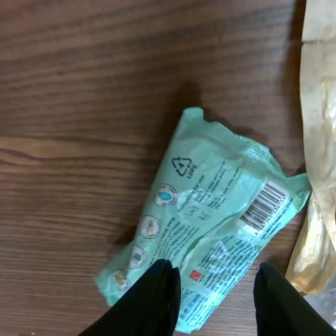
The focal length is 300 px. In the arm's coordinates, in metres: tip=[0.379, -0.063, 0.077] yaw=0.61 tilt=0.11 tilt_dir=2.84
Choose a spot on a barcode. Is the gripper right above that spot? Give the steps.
Barcode: pixel (264, 205)
Spot straight below the gripper: (218, 203)
Error right in the picture ≈ 0.022 m
Error up in the picture ≈ 0.000 m
Picture right, in the arm's axes = (cos(yaw), sin(yaw)) = (cos(0.61), sin(0.61)) = (0.820, 0.573)
Picture up, in the arm's axes = (-sin(yaw), cos(yaw)) = (-0.573, 0.820)
Move = error right × picture right + error up × picture up = 0.022 × (0.820, 0.573) + 0.000 × (-0.573, 0.820) = (0.018, 0.013) m
Goal = tip + move = (0.379, -0.063) + (0.018, 0.013) = (0.397, -0.050) m
Distance to move = √(0.018² + 0.013²) = 0.022 m
Lined up (within 0.02 m)? 0.022 ≥ 0.02, so no
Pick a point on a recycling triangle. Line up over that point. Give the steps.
Recycling triangle: pixel (185, 166)
Spot straight below the gripper: (218, 203)
Error right in the picture ≈ -0.016 m
Error up in the picture ≈ 0.016 m
Picture right, in the arm's axes = (cos(yaw), sin(yaw)) = (cos(0.61), sin(0.61)) = (0.820, 0.573)
Picture up, in the arm's axes = (-sin(yaw), cos(yaw)) = (-0.573, 0.820)
Move = error right × picture right + error up × picture up = -0.016 × (0.820, 0.573) + 0.016 × (-0.573, 0.820) = (-0.022, 0.004) m
Goal = tip + move = (0.379, -0.063) + (-0.022, 0.004) = (0.357, -0.059) m
Distance to move = √((-0.022)² + 0.004²) = 0.022 m
Lined up before the move (within 0.02 m)? 0.022 ≥ 0.02, so no
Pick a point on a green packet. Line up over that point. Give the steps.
Green packet: pixel (212, 224)
Spot straight below the gripper: (218, 203)
Error right in the picture ≈ -0.002 m
Error up in the picture ≈ -0.010 m
Picture right, in the arm's axes = (cos(yaw), sin(yaw)) = (cos(0.61), sin(0.61)) = (0.820, 0.573)
Picture up, in the arm's axes = (-sin(yaw), cos(yaw)) = (-0.573, 0.820)
Move = error right × picture right + error up × picture up = -0.002 × (0.820, 0.573) + (-0.010) × (-0.573, 0.820) = (0.004, -0.009) m
Goal = tip + move = (0.379, -0.063) + (0.004, -0.009) = (0.383, -0.072) m
Distance to move = √(0.004² + (-0.009)²) = 0.010 m
Lined up before the move (within 0.02 m)? 0.010 < 0.02, so yes
